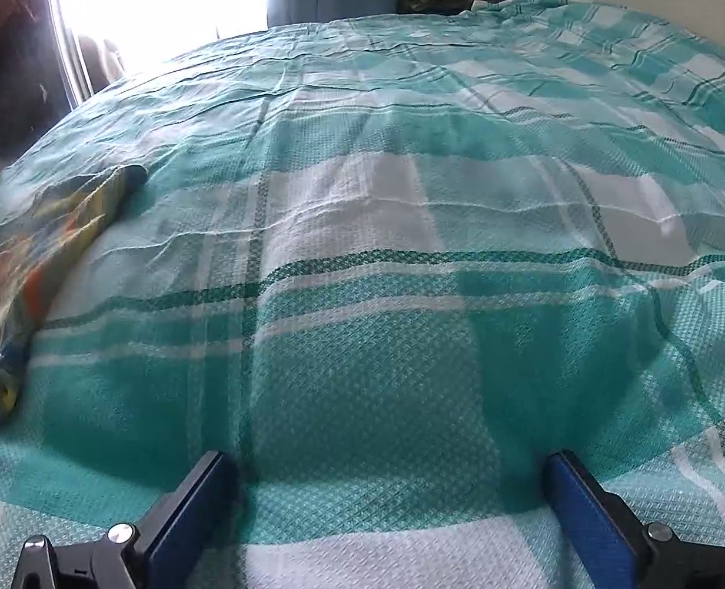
- whats closer to the camera the surface at (546, 253) or the surface at (569, 455)
- The surface at (569, 455)
- whats closer to the camera the surface at (186, 295) or the surface at (518, 448)
- The surface at (518, 448)
- whats closer to the camera the surface at (220, 177) or the surface at (610, 441)
- The surface at (610, 441)
- Could you check if the surface at (444, 159) is closer to the camera than 73 millimeters? Return a boolean.
- False
